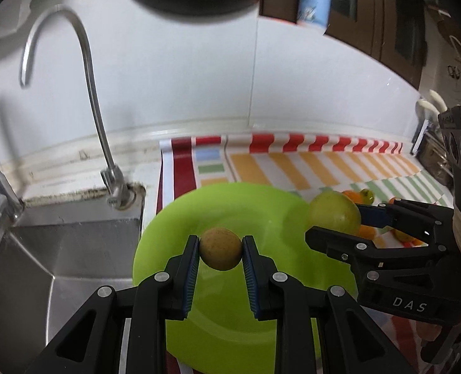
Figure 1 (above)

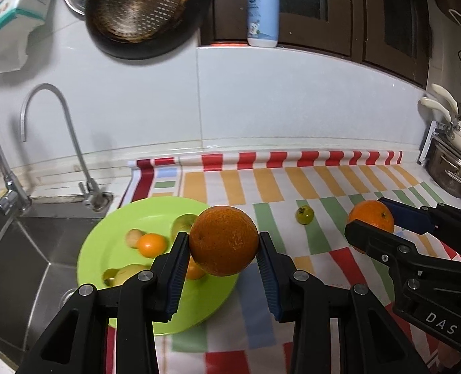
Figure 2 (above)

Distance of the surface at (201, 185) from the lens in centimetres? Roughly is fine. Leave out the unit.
39
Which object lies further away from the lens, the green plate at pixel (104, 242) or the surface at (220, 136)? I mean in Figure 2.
surface at (220, 136)
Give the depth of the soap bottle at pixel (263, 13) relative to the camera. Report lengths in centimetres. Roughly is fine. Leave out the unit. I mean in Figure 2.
27
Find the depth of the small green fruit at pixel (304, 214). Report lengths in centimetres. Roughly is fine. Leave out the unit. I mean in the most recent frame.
29
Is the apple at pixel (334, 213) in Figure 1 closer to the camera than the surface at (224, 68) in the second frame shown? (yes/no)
Yes
